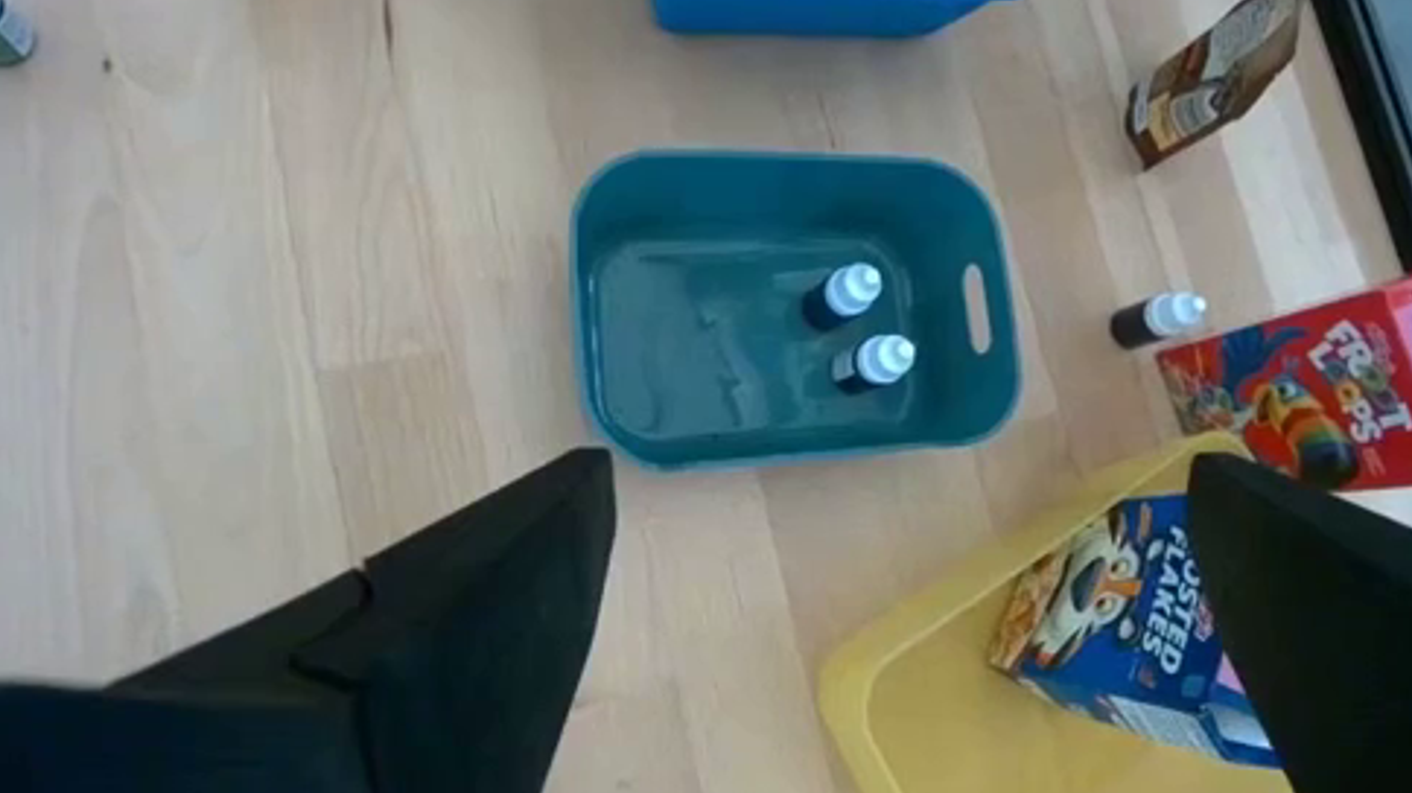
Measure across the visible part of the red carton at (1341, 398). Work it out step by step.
True size ≈ 7.1 cm
Edge pixels: (1315, 308), (1369, 489)
Size in pixels = √((1369 - 1315)² + (489 - 308)²) = 189 px
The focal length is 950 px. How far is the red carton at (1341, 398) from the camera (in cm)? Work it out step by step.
Depth = focal length × true size / size in pixels = 950 × 7.1 / 189 = 35.7 cm
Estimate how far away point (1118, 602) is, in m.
0.325
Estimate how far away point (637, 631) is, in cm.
33.3
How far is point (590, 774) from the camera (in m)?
0.318
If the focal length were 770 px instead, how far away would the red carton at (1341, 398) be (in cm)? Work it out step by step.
Depth = focal length × true size / size in pixels = 770 × 7.1 / 189 = 28.9 cm
